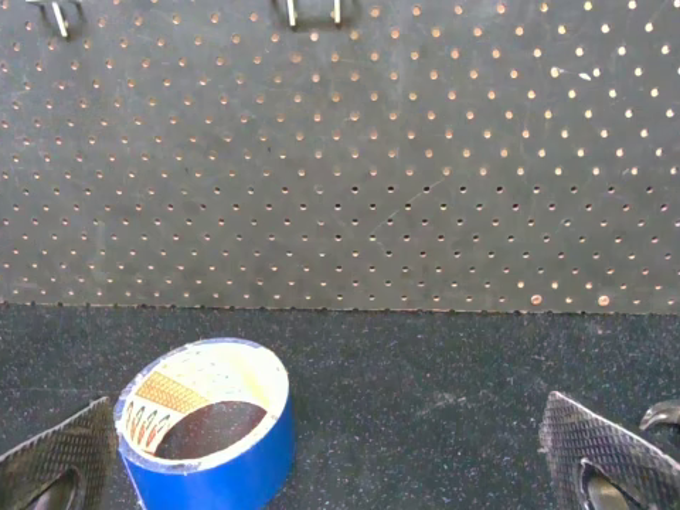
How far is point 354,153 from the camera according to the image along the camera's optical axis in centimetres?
33.1

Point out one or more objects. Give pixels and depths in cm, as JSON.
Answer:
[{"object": "blue tape roll", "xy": [207, 417], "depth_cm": 29.1}]

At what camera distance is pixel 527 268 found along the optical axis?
0.360 meters

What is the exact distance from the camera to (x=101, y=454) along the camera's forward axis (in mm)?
89

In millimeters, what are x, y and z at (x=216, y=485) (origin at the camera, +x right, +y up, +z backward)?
(-59, -109, -217)

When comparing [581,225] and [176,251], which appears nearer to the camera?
[581,225]

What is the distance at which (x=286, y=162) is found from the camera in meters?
0.337

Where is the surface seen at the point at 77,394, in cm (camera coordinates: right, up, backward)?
(-17.9, -9.5, -31.0)

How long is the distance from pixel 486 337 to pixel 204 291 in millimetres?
230

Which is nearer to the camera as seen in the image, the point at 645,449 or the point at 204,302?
the point at 645,449

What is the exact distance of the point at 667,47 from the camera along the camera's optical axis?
29.2 cm

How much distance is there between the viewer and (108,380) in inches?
12.64

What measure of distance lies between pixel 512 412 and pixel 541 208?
0.146 m

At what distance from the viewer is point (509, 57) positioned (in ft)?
0.979

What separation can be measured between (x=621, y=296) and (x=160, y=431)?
347 millimetres

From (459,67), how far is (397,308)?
186 mm

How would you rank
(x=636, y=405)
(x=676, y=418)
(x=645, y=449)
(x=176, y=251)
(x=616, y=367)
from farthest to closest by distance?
(x=176, y=251) > (x=616, y=367) > (x=636, y=405) > (x=676, y=418) > (x=645, y=449)

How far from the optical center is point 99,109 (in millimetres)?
329
